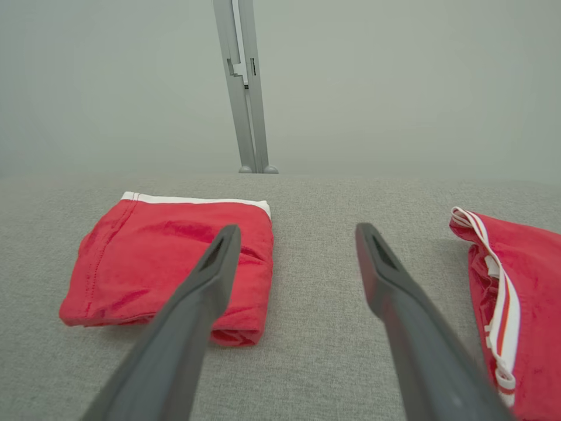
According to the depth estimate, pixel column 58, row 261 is 30.7 cm from the camera.
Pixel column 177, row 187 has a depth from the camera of 43.2 cm.
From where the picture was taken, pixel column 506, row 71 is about 56.9 cm away.
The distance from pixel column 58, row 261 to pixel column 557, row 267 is 45.9 cm.
